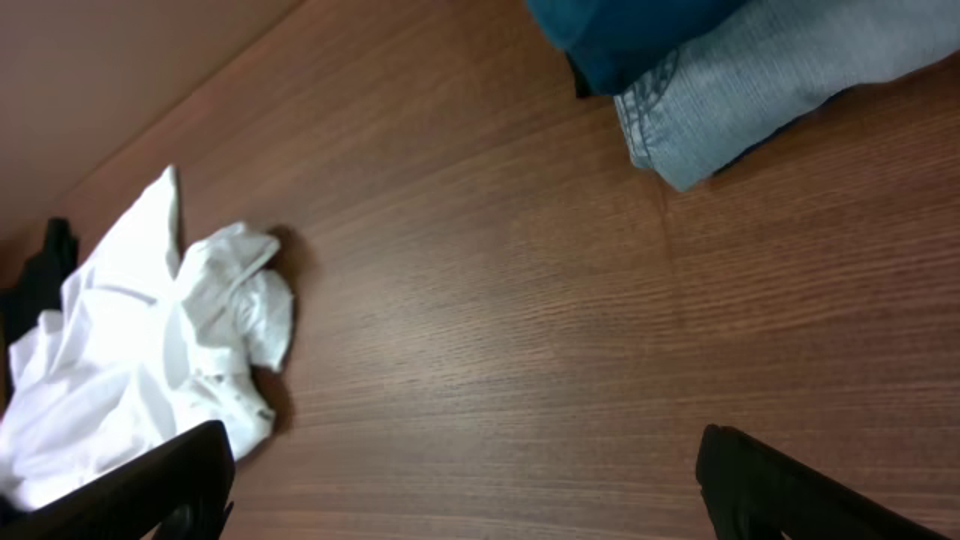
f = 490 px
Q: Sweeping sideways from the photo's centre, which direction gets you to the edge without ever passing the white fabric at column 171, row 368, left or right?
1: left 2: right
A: 2
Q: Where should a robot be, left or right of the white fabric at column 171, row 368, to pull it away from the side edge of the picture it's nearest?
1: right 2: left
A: 1
